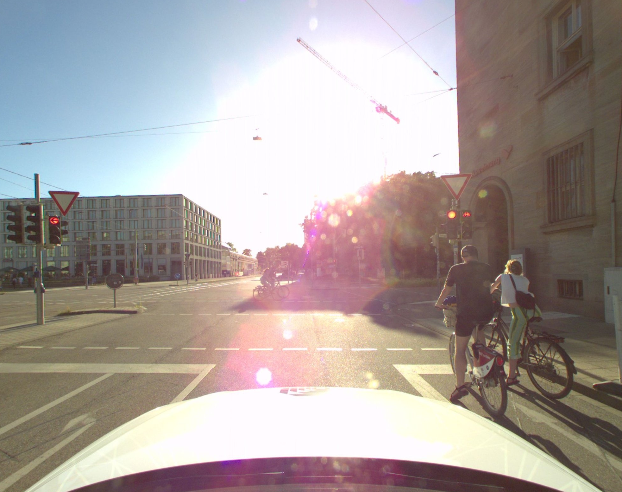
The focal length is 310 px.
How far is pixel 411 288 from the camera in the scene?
23337 millimetres

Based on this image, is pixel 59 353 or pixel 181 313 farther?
pixel 181 313

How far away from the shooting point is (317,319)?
32.6 feet

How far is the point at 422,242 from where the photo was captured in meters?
43.5

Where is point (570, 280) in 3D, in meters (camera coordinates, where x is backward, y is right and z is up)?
(-8.88, 7.29, -0.98)

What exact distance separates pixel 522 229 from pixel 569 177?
80.0 inches

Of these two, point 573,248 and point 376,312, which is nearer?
point 573,248

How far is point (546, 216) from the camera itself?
9673mm

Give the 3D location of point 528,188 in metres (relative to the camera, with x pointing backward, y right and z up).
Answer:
(-10.53, 7.10, 1.83)

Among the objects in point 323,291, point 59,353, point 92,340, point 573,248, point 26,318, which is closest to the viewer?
point 59,353

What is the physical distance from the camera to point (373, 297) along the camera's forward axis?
18075mm

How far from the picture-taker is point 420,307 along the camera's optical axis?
492 inches

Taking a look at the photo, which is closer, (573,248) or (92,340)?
(92,340)

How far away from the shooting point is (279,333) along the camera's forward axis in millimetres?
7912

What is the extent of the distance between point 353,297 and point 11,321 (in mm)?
14952

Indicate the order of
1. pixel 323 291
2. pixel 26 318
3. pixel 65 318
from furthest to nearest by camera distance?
pixel 323 291 → pixel 26 318 → pixel 65 318

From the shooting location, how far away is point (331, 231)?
46.0 metres

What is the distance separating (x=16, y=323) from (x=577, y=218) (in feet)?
55.7

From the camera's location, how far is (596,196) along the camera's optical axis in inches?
321

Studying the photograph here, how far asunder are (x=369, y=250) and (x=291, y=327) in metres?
37.7

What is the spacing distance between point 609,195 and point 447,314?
6850 mm

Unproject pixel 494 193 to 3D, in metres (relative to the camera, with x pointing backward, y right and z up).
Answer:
(-13.48, 7.71, 2.15)

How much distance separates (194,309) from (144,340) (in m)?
5.83
